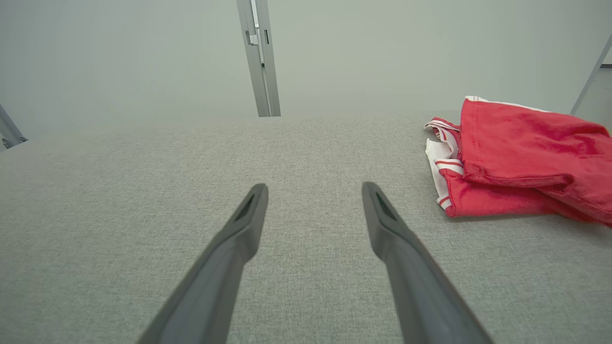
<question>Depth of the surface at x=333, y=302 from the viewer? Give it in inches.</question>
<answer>roughly 6.9 in</answer>
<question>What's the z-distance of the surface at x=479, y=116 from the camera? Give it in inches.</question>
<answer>roughly 11.1 in</answer>
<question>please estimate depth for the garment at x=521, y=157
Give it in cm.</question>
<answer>roughly 22.8 cm</answer>
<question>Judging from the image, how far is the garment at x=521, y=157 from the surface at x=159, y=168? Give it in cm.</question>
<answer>roughly 42.1 cm</answer>
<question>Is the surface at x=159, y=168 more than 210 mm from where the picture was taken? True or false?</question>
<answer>true</answer>
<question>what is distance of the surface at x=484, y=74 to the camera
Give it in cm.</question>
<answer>roughly 68.6 cm</answer>
